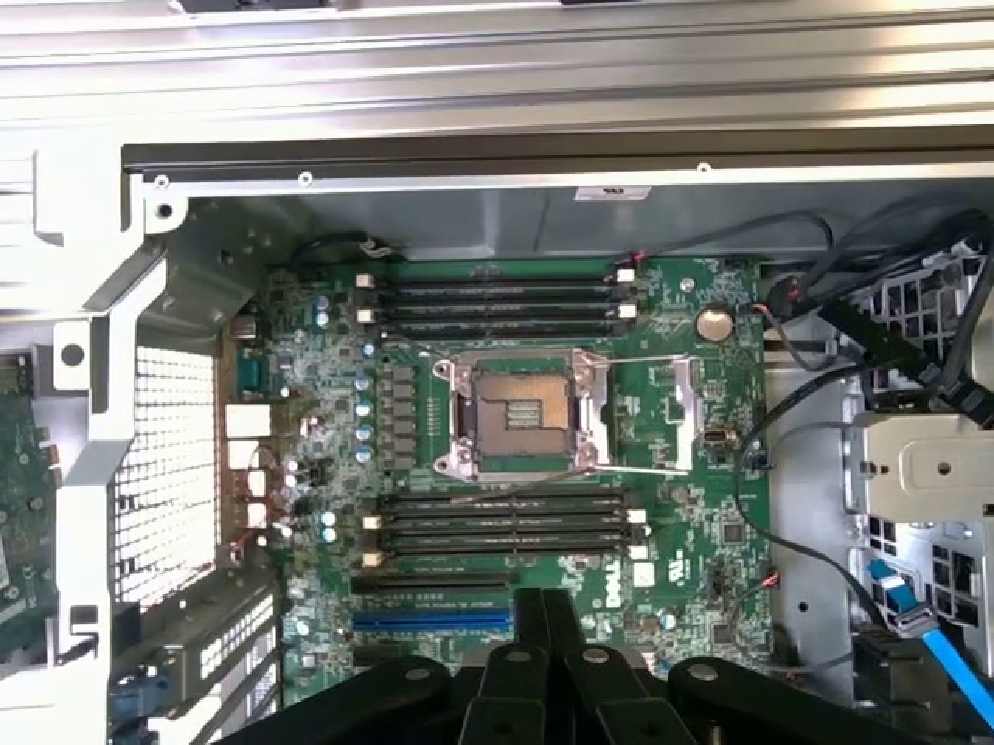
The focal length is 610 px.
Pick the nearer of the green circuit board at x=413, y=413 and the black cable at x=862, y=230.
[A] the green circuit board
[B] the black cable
[B] the black cable
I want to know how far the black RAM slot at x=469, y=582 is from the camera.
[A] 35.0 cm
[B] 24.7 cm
[A] 35.0 cm
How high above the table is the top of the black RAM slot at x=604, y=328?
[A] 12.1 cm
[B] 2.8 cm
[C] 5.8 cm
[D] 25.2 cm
[B] 2.8 cm
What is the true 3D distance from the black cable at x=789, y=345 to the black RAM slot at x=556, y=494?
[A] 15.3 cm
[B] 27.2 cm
[A] 15.3 cm
